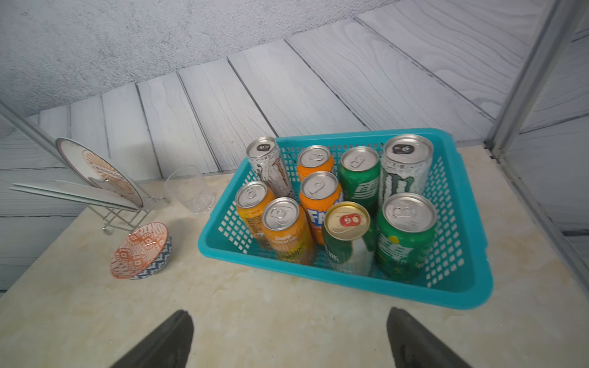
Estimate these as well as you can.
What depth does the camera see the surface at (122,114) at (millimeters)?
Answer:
About 568 millimeters
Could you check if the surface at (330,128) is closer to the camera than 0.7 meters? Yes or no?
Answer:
Yes
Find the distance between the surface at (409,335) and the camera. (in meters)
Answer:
About 0.078 meters
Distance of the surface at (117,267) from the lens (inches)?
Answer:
About 15.3 inches
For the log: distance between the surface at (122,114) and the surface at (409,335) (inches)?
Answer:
About 29.5 inches
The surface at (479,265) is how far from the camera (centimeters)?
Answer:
About 19.5 centimeters
